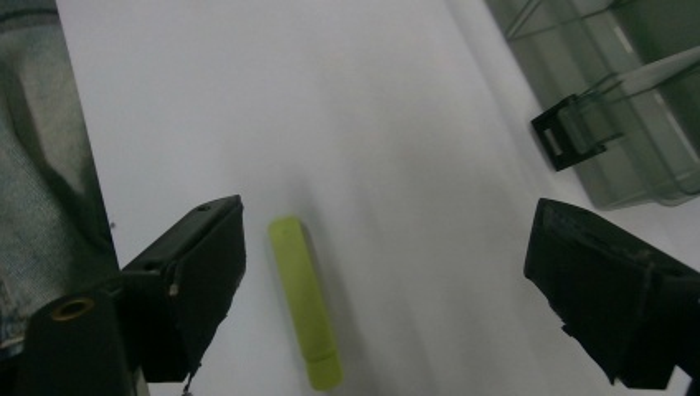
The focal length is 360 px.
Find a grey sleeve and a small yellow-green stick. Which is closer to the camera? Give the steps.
Grey sleeve: pixel (32, 165), depth ≈ 21.0 cm
Small yellow-green stick: pixel (306, 301), depth ≈ 14.1 cm
Depths: 14.1 < 21.0
Closer: small yellow-green stick
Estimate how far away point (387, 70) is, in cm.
17.3
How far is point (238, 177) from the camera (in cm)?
15.8
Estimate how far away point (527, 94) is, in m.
0.17
